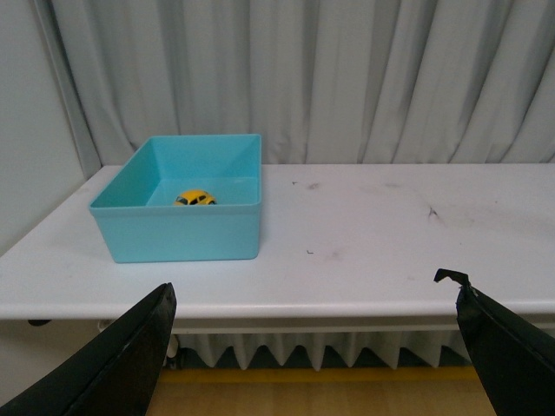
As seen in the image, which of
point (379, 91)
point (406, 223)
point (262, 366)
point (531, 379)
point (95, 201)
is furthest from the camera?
point (262, 366)

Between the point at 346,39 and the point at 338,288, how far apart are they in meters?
0.465

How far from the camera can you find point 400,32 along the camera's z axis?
0.642m

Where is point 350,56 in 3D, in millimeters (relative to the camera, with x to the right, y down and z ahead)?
(140, -290, 667)

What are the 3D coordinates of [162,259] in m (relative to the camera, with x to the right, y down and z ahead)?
(-0.163, 0.073, 0.491)

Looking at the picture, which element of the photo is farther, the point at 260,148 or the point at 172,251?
the point at 260,148

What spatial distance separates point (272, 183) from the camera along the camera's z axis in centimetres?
76.3

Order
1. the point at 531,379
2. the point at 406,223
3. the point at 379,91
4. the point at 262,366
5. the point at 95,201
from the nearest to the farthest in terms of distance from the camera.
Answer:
the point at 531,379 → the point at 95,201 → the point at 406,223 → the point at 379,91 → the point at 262,366

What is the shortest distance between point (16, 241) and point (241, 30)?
0.537m

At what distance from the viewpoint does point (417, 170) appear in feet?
2.738

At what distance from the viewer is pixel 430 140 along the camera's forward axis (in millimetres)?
756

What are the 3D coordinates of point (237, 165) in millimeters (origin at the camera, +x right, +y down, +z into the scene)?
(-86, -92, 752)

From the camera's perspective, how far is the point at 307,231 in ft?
1.931

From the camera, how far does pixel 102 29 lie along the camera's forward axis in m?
0.651

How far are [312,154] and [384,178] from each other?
0.176 m

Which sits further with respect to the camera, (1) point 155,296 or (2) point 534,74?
(2) point 534,74

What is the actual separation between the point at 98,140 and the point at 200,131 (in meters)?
0.220

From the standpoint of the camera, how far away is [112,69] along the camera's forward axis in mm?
682

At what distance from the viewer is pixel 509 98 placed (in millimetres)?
717

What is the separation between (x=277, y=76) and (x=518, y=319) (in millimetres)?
676

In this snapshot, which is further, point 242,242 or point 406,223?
point 406,223

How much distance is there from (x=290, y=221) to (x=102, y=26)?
19.89 inches

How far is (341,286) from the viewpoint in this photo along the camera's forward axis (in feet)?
1.569
